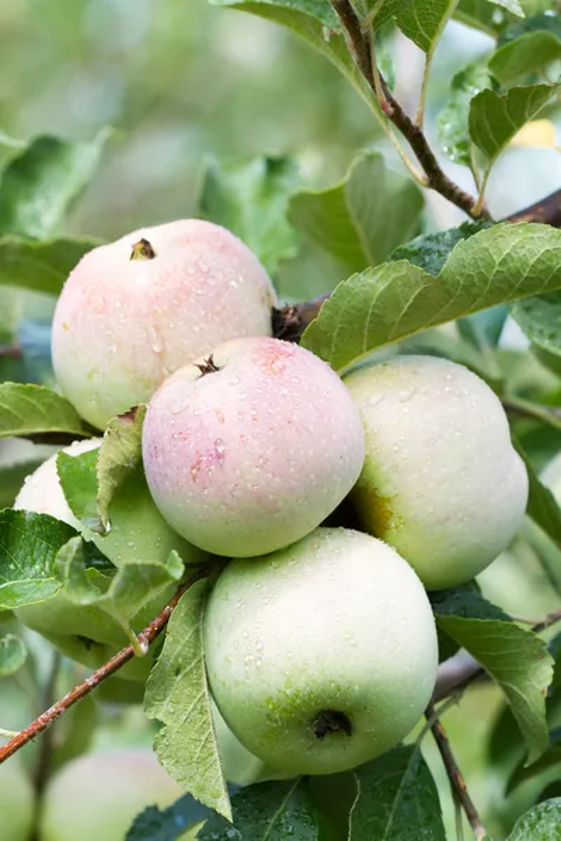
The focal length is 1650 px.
[request] Let me know the depth of the pink blushed apple at pixel <153, 311>. Use cm.
[reply] Maybe 53.0 centimetres.
[request] Let me know the depth of the green leaf at pixel <187, 705>. Use cm.
[reply] Maybe 49.6 centimetres.
[request] Let me know the depth of the cluster of apples at pixel <282, 485>. Use cm.
[reply] Maybe 48.1 centimetres.
[request] Let me know the depth of point <397, 471>. Use cm.
[reply] Maybe 51.6 centimetres.
[request] Let me know the depth of the apple at pixel <321, 652>. Use cm.
[reply] Maybe 47.4 centimetres.
[request] Let me know the depth of point <276, 519>. Use cm.
[reply] Maybe 48.4 centimetres.
[request] Estimate how far from the lens point <386, 407> is. Use cm.
[reply] About 52.5 centimetres from the camera.
[request] Along the viewing direction, how far away is point <462, 506>? Use cm.
[reply] Roughly 51.5 centimetres.
